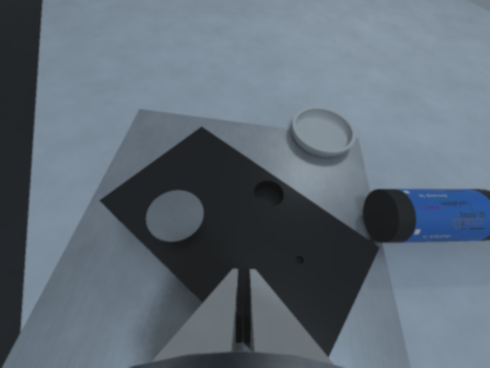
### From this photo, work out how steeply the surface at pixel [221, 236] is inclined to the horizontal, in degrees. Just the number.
0

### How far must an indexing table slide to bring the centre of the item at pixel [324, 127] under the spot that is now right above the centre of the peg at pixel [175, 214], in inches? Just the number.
8

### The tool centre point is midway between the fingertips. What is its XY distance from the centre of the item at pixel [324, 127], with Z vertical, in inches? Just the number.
9

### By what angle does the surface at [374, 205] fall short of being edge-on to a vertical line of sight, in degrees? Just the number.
0

